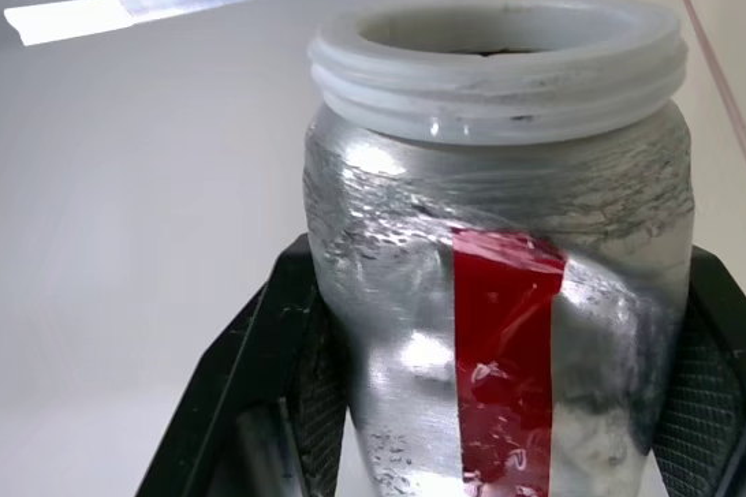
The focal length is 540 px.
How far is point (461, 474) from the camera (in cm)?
7.1
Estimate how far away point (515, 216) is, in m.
0.055
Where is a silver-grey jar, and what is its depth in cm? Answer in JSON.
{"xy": [498, 179], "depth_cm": 5.4}
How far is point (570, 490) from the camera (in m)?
0.070
